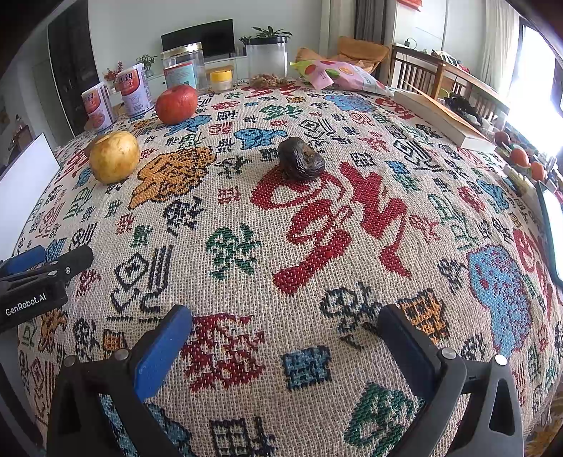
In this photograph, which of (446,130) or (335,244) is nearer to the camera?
(335,244)

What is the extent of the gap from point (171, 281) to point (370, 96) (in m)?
0.46

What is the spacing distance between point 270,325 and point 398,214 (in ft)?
0.40

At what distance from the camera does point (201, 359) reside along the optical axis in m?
0.09

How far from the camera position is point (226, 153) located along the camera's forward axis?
8.20 inches

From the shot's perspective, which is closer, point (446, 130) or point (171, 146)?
point (171, 146)

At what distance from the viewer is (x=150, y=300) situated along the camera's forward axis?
0.11m

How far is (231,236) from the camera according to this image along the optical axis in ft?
0.46

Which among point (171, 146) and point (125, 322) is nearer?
point (125, 322)

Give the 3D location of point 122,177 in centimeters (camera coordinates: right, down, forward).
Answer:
(-17.2, -5.8, 18.8)

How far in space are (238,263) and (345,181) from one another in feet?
0.36

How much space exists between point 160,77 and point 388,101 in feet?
8.88

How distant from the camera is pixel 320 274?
12.1cm

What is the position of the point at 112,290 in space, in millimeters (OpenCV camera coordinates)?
(-114, 40, 112)

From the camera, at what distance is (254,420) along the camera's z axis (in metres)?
0.07

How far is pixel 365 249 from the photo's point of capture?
0.430 feet

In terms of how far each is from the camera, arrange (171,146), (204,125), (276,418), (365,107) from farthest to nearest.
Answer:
(365,107)
(204,125)
(171,146)
(276,418)

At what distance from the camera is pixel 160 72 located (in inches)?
72.82

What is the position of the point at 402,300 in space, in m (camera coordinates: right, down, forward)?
(0.070, 0.040, 0.108)

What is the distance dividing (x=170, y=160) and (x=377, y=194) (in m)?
0.21

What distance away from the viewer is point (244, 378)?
0.279 ft

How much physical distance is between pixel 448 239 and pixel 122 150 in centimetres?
30.4

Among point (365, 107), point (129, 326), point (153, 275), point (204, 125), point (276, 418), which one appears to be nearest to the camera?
point (276, 418)
